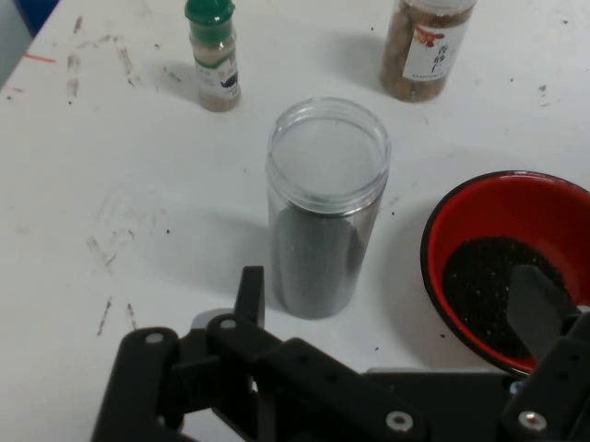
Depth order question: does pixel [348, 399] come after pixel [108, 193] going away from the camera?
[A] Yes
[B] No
B

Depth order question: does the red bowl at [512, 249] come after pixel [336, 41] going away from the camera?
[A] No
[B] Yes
A

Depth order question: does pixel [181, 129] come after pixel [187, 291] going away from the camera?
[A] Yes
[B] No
A

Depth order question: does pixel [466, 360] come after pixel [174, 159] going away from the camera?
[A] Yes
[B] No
B

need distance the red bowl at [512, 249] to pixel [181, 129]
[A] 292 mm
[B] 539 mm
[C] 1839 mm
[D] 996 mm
A

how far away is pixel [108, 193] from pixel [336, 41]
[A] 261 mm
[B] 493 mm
A

